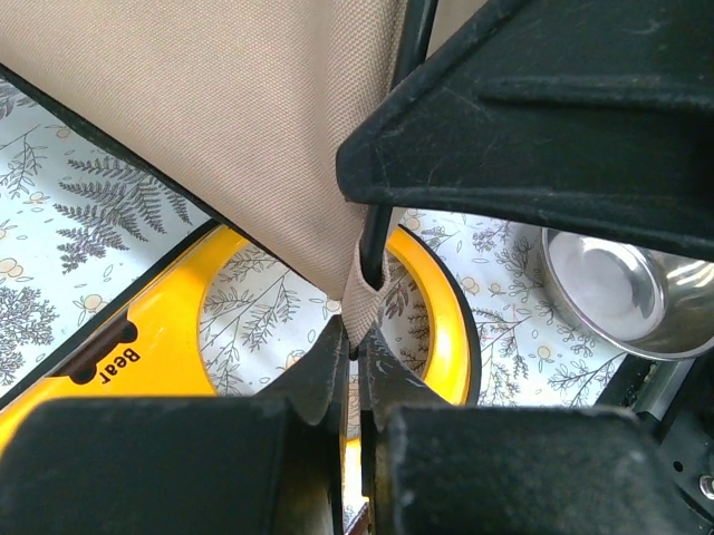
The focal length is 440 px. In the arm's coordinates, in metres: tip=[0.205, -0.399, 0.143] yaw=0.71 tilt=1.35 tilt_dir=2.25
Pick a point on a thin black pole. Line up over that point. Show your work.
Thin black pole: at (377, 216)
Where the gripper would land: (353, 327)
Error right in the picture ≈ -0.002 m
Error up in the picture ≈ 0.008 m
Picture right, in the arm's axes = (cos(yaw), sin(yaw)) = (cos(0.71), sin(0.71)) = (0.758, 0.652)
Picture up, in the arm's axes = (-sin(yaw), cos(yaw)) = (-0.652, 0.758)
Move = error right × picture right + error up × picture up = -0.002 × (0.758, 0.652) + 0.008 × (-0.652, 0.758) = (-0.007, 0.005) m
New position = tip + move = (0.205, -0.399) + (-0.007, 0.005) = (0.198, -0.394) m
Length of the move = √((-0.007)² + 0.005²) = 0.009 m
Lined up already (within 0.02 m)? 0.009 < 0.02, so yes
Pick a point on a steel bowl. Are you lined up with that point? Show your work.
Steel bowl: at (645, 300)
Where the gripper would land: (353, 327)
Error right in the picture ≈ 0.238 m
Error up in the picture ≈ 0.082 m
Picture right, in the arm's axes = (cos(yaw), sin(yaw)) = (cos(0.71), sin(0.71)) = (0.758, 0.652)
Picture up, in the arm's axes = (-sin(yaw), cos(yaw)) = (-0.652, 0.758)
Move = error right × picture right + error up × picture up = 0.238 × (0.758, 0.652) + 0.082 × (-0.652, 0.758) = (0.127, 0.217) m
New position = tip + move = (0.205, -0.399) + (0.127, 0.217) = (0.332, -0.182) m
Length of the move = √(0.127² + 0.217²) = 0.251 m
Lined up (within 0.02 m)? 0.251 ≥ 0.02, so no
